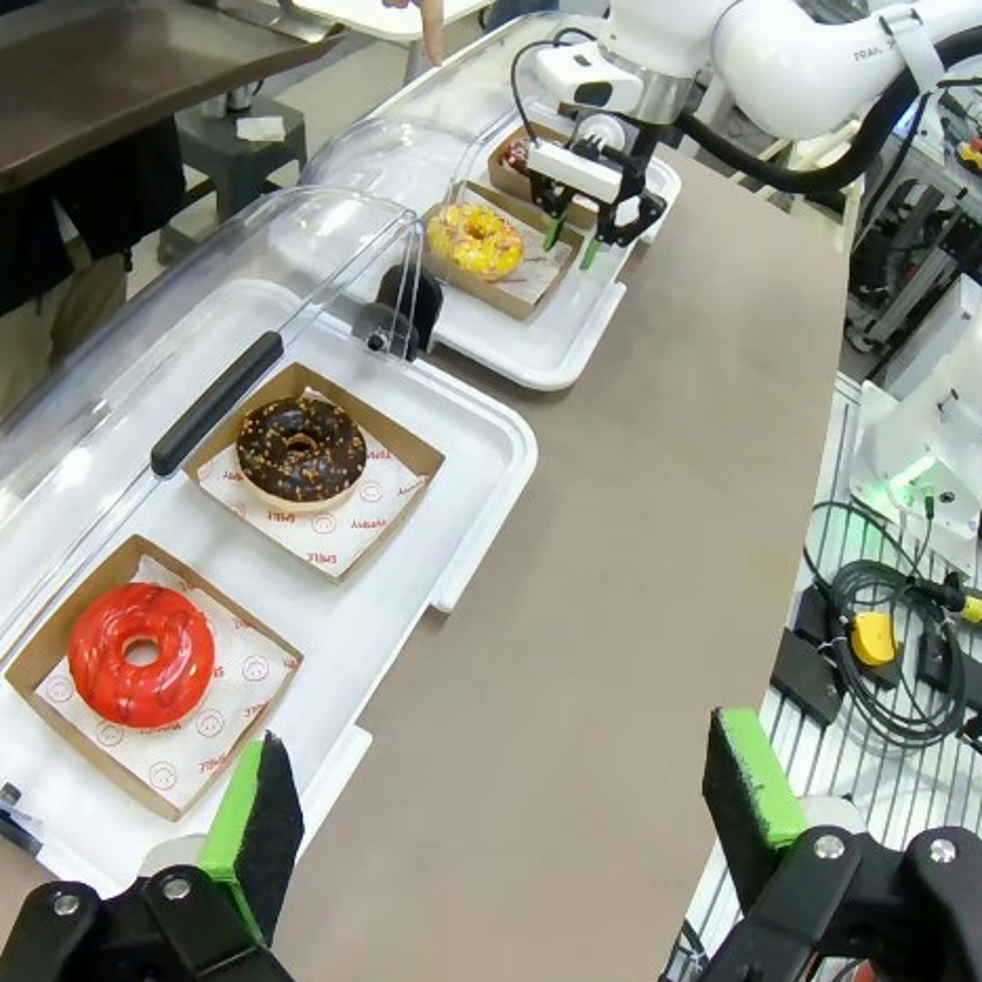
Tell me the distance between the red-glazed donut at (x=131, y=694) and the white display tray at (x=345, y=629). approx. 14.9 cm
How much is the width of the chocolate donut at (x=299, y=446)? approx. 9.0 cm
Depth estimate for the red-glazed donut at (x=131, y=694), please. approx. 41.8 cm
